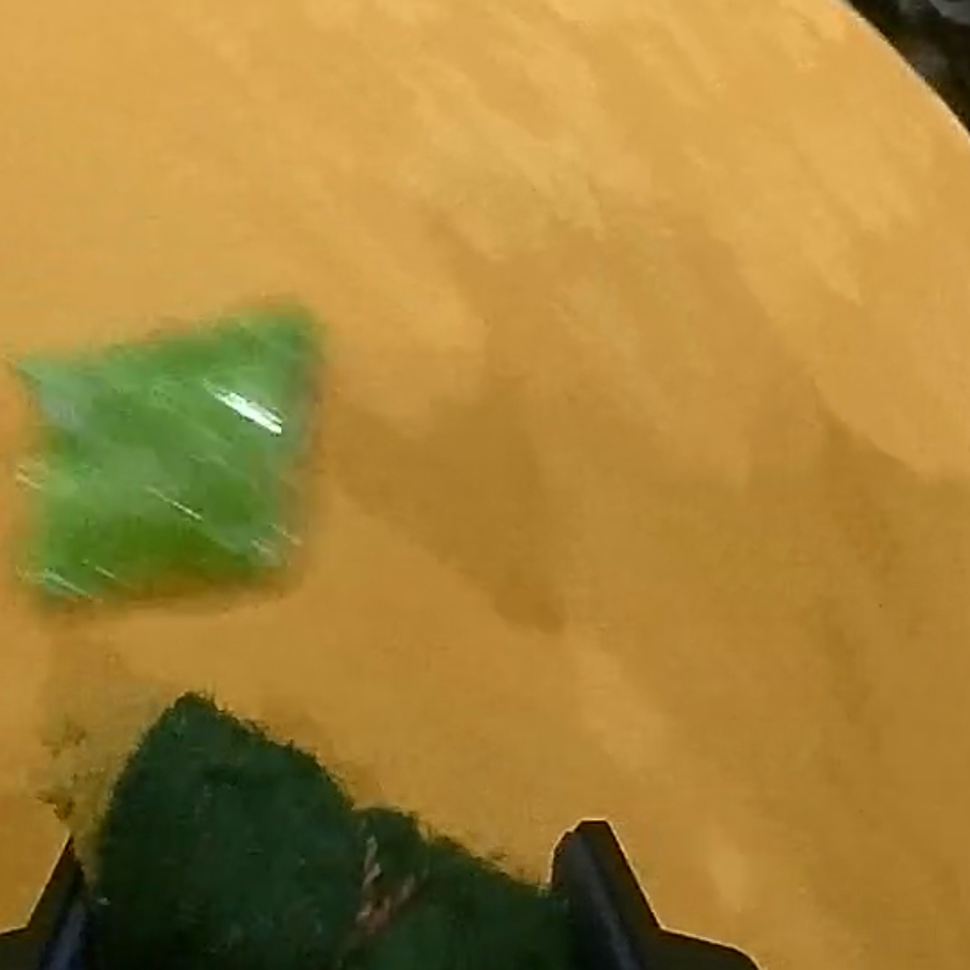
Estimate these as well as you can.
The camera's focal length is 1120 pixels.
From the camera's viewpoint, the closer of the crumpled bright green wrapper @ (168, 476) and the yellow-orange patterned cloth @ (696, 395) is the crumpled bright green wrapper.
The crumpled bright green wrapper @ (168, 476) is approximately 5.4 cm in width.
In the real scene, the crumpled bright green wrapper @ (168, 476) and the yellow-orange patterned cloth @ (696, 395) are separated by 13.9 cm, point to point.
